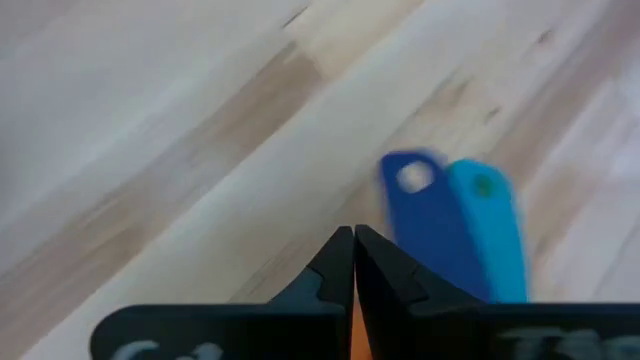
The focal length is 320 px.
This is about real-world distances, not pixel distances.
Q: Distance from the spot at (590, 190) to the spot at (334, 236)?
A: 24.9 cm.
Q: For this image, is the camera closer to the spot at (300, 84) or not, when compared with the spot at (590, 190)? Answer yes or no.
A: Yes.
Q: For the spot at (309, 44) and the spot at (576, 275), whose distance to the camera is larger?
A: The spot at (576, 275).
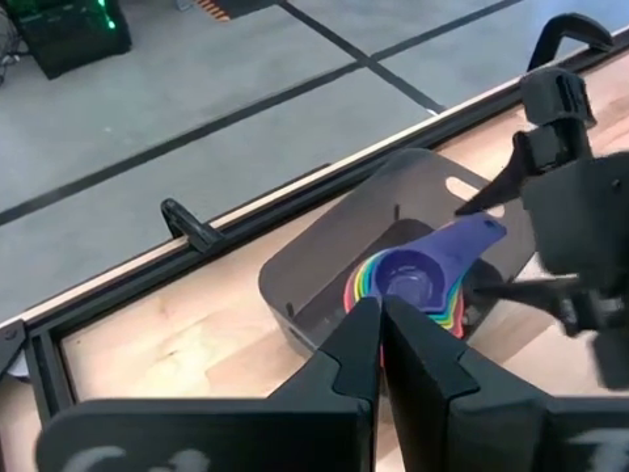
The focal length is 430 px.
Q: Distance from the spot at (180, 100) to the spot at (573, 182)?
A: 200.4 cm.
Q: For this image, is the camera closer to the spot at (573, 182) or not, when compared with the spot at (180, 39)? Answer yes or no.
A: Yes.
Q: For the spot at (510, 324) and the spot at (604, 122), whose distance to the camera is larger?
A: The spot at (604, 122).
